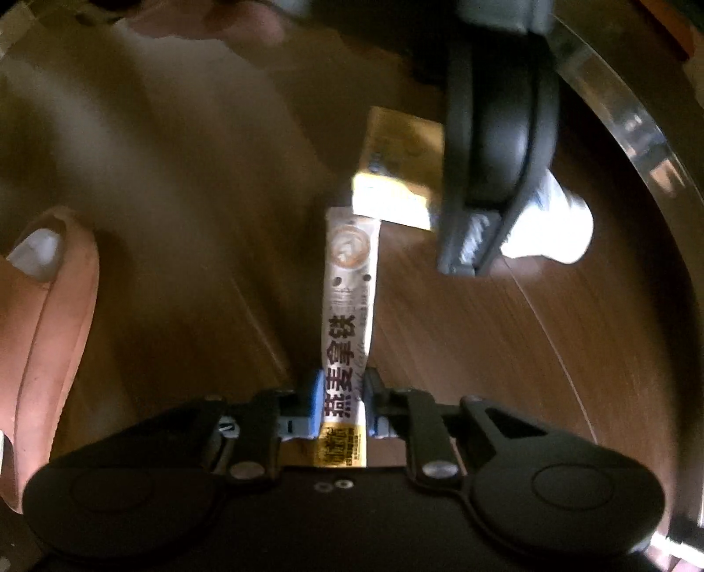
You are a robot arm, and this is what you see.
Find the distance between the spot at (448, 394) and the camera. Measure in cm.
Approximately 18.3 cm

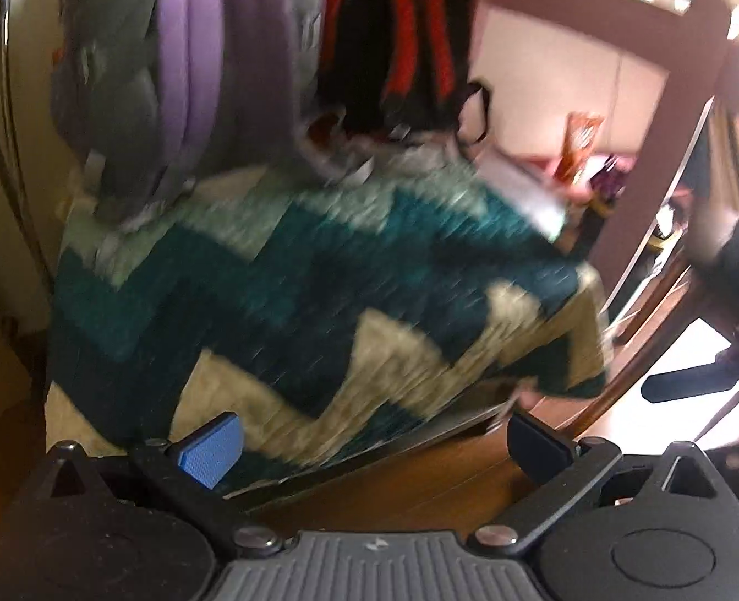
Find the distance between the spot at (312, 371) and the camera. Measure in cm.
Approximately 32.7 cm

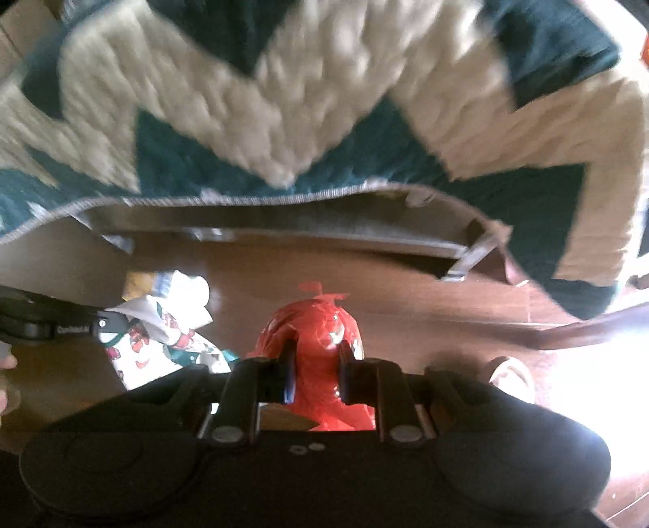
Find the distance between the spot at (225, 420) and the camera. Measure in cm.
Approximately 6.1 cm

